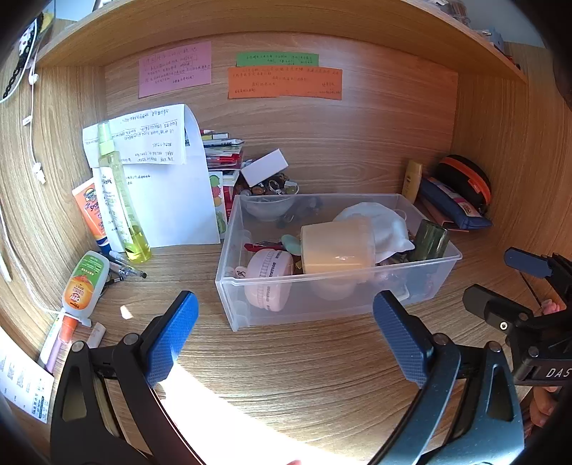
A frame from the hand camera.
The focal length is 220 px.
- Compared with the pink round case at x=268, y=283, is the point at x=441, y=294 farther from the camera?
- Yes
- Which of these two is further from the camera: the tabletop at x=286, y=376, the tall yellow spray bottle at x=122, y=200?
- Farther: the tall yellow spray bottle
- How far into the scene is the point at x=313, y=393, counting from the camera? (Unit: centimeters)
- Estimated at 15.1 cm.
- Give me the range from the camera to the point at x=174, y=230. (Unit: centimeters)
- It's 31.2 cm away.
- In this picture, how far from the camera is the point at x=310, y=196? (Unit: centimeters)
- Roughly 30.3 cm.
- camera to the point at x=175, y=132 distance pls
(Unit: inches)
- 7.7 in, roughly.
